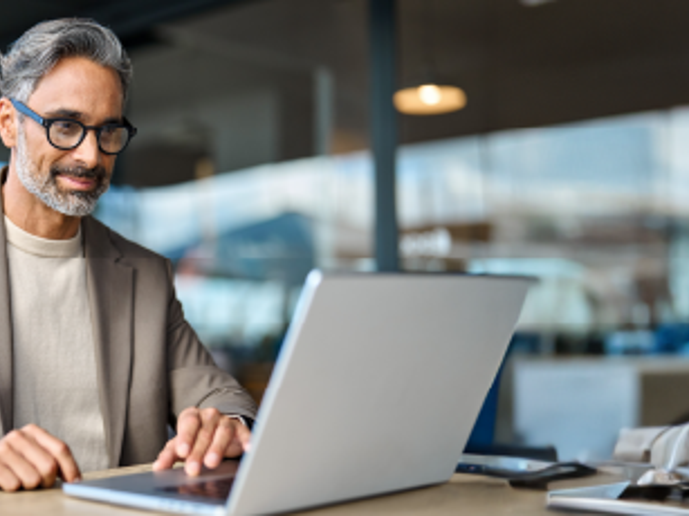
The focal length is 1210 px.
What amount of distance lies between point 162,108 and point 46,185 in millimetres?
4467

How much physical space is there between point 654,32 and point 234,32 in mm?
1913

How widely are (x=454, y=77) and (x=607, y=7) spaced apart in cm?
66

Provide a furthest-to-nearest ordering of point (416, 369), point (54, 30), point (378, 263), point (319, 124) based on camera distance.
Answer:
point (319, 124) > point (378, 263) > point (54, 30) > point (416, 369)

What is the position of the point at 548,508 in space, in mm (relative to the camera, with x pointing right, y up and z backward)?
(225, -284, -1446)

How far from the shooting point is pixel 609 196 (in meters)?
5.21

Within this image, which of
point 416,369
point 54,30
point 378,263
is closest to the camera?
point 416,369

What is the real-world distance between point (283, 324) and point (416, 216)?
2.64 ft

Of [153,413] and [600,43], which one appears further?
[600,43]

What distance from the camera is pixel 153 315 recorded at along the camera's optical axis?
2112mm

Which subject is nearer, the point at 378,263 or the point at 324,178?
the point at 378,263

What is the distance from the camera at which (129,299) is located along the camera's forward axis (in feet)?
6.89

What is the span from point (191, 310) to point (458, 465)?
14.7 ft

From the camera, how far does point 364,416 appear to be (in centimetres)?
126

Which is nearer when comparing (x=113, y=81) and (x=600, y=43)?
(x=113, y=81)

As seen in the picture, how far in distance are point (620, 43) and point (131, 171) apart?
2.62m

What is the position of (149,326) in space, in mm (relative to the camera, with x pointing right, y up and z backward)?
(-339, -120, -2097)

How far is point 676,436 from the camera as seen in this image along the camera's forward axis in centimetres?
233

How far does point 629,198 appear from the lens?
5.16m

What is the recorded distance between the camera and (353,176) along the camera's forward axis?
5.71 metres

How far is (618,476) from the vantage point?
1.80 m

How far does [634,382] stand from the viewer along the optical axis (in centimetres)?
496

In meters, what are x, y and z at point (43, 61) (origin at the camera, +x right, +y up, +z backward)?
(-0.47, 0.31, -1.85)
